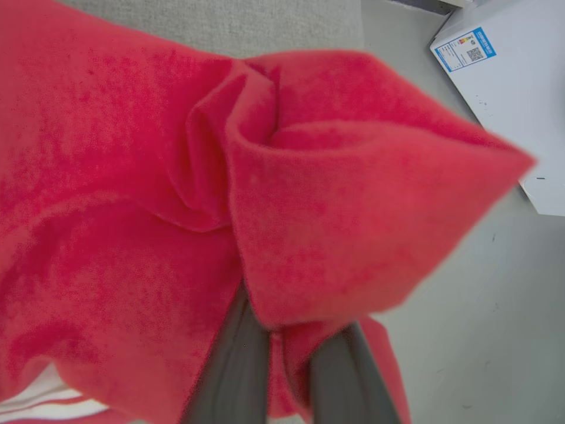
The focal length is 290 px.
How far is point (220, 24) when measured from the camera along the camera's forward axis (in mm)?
148

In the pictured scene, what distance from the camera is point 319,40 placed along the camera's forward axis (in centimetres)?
17.6

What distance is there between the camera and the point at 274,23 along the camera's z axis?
16.2cm

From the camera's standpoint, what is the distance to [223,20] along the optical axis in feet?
0.49
